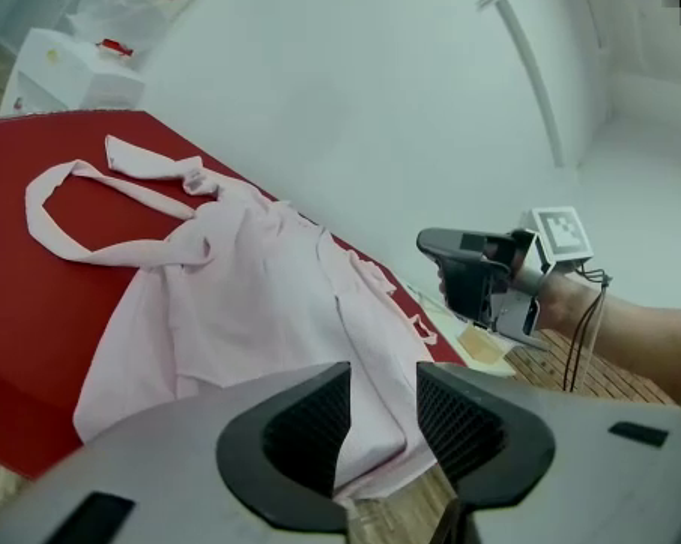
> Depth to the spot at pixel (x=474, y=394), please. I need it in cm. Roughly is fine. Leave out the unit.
7
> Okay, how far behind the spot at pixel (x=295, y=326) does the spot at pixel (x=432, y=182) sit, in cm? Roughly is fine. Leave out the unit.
62
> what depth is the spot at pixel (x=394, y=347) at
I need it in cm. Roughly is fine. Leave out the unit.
44
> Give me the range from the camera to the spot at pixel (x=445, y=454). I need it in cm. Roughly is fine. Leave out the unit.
8
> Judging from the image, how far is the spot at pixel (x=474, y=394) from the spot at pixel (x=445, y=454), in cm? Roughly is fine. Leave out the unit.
4
